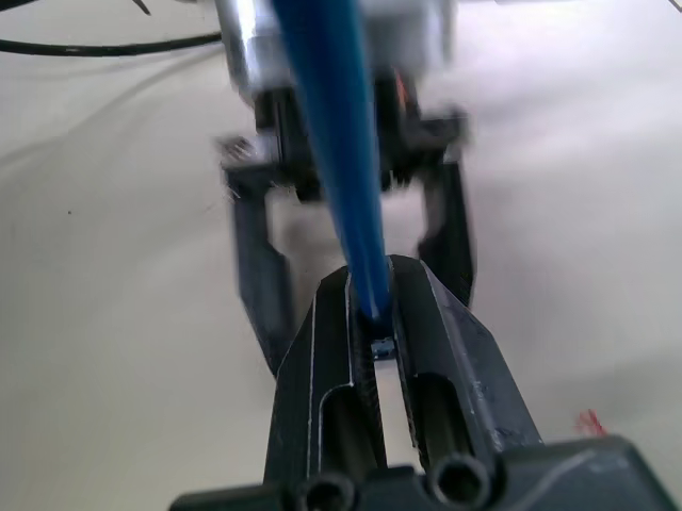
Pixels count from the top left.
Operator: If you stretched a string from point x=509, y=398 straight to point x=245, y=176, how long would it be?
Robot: 10.6 cm.
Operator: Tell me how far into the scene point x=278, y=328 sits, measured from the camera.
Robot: 13.6 cm.
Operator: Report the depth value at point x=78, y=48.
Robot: 25.6 cm.
